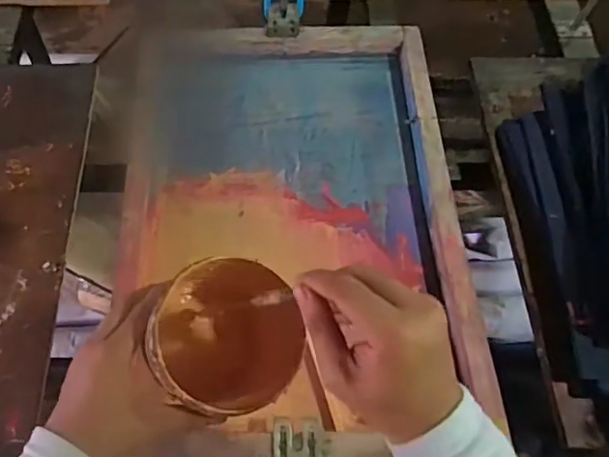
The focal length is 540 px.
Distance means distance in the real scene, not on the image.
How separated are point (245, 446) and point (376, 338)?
337mm

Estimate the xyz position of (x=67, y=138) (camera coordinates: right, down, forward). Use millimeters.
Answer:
(-377, -142, 805)

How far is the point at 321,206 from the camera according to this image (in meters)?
0.781

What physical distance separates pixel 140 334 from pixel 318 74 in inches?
24.36

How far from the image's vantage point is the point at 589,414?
67.0 centimetres

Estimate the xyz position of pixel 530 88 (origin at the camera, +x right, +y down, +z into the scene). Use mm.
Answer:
(334, -214, 880)

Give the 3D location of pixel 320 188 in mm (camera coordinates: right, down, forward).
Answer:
(17, -58, 799)

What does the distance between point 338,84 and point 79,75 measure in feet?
1.414

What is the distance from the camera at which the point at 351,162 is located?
83.0 cm

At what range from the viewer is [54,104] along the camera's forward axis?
83.4 centimetres

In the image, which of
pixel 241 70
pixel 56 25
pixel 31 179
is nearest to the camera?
pixel 31 179

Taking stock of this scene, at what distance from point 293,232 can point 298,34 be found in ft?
1.187

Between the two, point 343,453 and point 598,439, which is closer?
point 343,453

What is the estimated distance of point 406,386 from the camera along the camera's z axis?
331mm

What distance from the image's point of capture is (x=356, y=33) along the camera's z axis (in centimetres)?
92.6

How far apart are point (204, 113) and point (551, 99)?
1.690 ft

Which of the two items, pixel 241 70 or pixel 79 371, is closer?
pixel 79 371

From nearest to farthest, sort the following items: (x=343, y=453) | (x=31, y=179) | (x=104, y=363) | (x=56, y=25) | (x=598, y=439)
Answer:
(x=104, y=363) → (x=343, y=453) → (x=598, y=439) → (x=31, y=179) → (x=56, y=25)

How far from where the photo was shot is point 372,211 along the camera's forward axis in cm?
78.4

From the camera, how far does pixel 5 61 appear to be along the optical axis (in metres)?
0.908

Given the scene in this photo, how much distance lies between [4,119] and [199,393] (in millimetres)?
591

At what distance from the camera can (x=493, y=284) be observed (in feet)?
5.004
